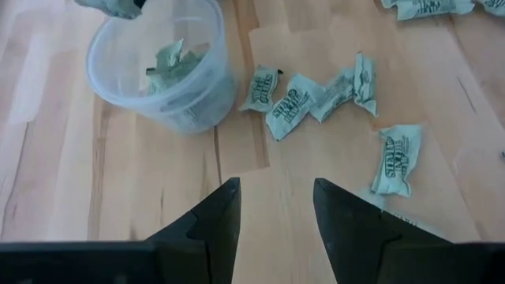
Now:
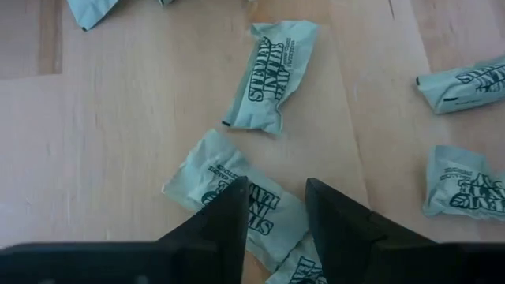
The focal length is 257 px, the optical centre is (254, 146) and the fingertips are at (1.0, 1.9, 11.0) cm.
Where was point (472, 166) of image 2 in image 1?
out of view
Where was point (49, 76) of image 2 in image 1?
[264, 169]
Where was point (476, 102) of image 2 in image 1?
out of view
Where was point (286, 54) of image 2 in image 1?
[404, 147]
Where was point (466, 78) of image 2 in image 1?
out of view
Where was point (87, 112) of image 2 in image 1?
[287, 188]
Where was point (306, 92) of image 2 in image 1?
[421, 169]
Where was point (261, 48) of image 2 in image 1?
[388, 144]
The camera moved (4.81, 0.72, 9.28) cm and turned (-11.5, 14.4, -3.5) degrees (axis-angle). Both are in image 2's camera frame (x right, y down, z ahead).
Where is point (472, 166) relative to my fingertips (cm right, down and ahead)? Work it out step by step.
In image 1: out of view, so can't triangulate
Estimated depth ≈ 11.1 cm
Right of the camera = (x - centre x) × depth / focal length = (472 - 254) × 11.1 / 257 = 9.4 cm
Down from the camera = (y - centre y) × depth / focal length = (166 - 146) × 11.1 / 257 = 0.9 cm
From the fingertips = (right, down, depth) - fingertips = (9.4, 0.9, 11.1) - (1.0, 1.9, 11.0) = (8.4, -1.0, 0.1) cm
Between the fingers? no
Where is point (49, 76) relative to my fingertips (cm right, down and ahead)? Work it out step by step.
In image 1: (264, 169)
Lens distortion: small
With the camera's turn undone = (264, 169) rotated by (11.5, -14.4, 3.5) degrees = (198, 115)
Parallax in x = 198 - 49 = 149 px
Pixels from centre = 198 - 254 = -56 px
Depth = (focal length × move right - pixels from centre × move ahead) / parallax = (257 × 4.81 - (-56) × 9.28) / 149 = (1236.17 - (-519.68)) / 149 = 1755.85 / 149 = 11.8 cm
Right of the camera ≈ -9.6 cm
Down from the camera ≈ -3.2 cm
From the fingertips = (right, down, depth) - fingertips = (-9.6, -3.2, 11.8) - (1.0, 1.9, 11.0) = (-10.6, -5.1, 0.8) cm
Between the fingers? no
